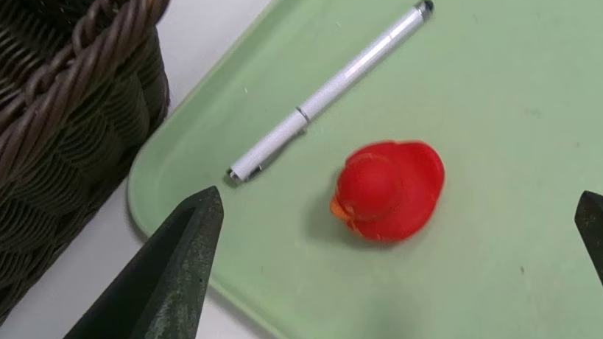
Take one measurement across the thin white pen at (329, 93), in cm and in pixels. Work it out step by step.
True size ~ 14.0 cm
Opposite edges: (232, 180), (432, 2)
Apparent size = sqrt((432 - 232)**2 + (180 - 2)**2) = 268 px
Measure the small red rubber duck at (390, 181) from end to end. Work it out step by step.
True size ~ 4.6 cm
Opposite edges: (371, 240), (404, 142)
Apparent size = sqrt((404 - 371)**2 + (240 - 142)**2) = 103 px
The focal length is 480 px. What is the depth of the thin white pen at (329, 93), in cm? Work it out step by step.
Depth = focal length * true size / apparent size = 480 * 14.0 / 268 = 25.1 cm
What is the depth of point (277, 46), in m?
0.26
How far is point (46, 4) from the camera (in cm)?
24.4
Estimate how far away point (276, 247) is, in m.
0.22
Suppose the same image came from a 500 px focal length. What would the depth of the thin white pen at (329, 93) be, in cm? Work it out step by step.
Depth = focal length * true size / apparent size = 500 * 14.0 / 268 = 26.1 cm
